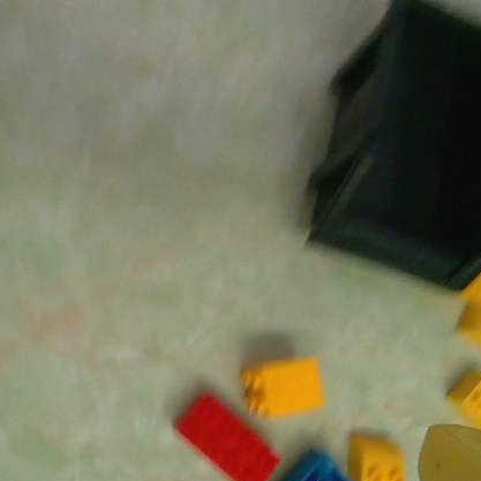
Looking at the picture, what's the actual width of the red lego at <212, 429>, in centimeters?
Around 3.0 cm.
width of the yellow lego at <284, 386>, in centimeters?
Around 3.3 cm.
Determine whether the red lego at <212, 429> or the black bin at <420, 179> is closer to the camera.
The red lego.
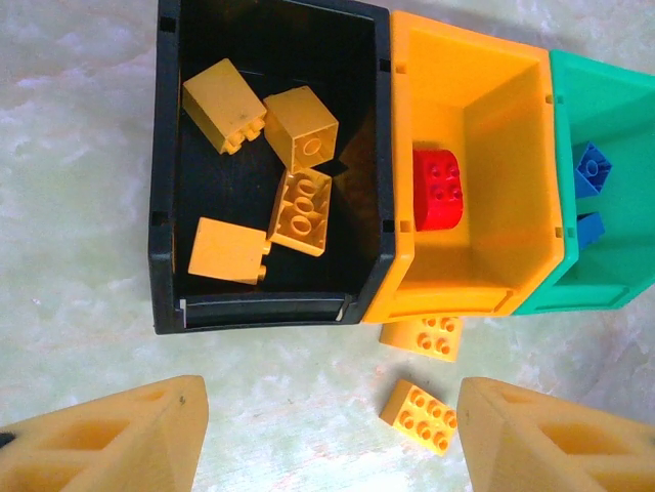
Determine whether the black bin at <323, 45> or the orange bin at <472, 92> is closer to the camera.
The black bin.
